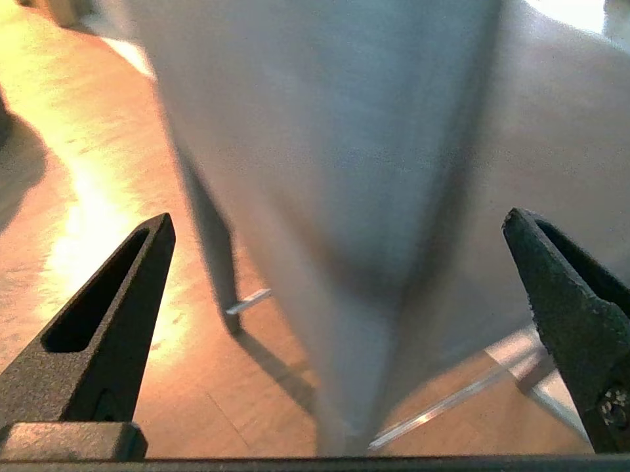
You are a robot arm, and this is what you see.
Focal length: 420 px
In the real scene, the spot at pixel 212,250 and the spot at pixel 219,249 are separated by 1.0 cm, point to point.
In this image, the depth of the spot at pixel 212,250 is roughly 62.6 cm.
Weighing the spot at pixel 79,241 against the spot at pixel 501,427 for camera distance, the nearer is the spot at pixel 501,427.
Along the camera's viewing axis, the spot at pixel 255,387 is 75.2 cm out.
Measured from the camera, the spot at pixel 219,249 is 62.7 cm away.
The spot at pixel 111,213 lies at roughly 102.3 cm from the camera.
From the spot at pixel 472,444 to the spot at pixel 79,241 it is 92.0 cm.
The estimated depth of the spot at pixel 472,444 from the camera is 70.2 cm.
